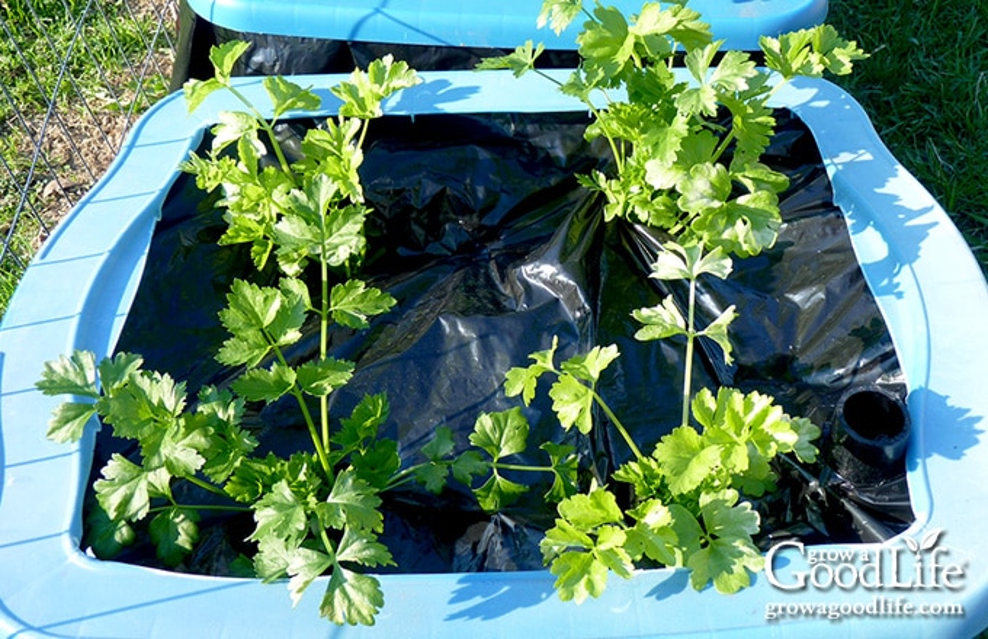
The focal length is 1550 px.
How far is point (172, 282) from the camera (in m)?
0.934
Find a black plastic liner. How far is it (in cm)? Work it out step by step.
Pixel: (525, 291)
Edge pixels: (141, 291), (897, 360)
Span in the image = √((897 - 141)² + (360 - 291)²) = 759 px
True span ≈ 45.0 cm
Distance from the camera = focal length × true span / span in the image = 1550 × 45.0 / 759 = 91.9 cm
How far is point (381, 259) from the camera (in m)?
0.980
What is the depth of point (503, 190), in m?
0.999
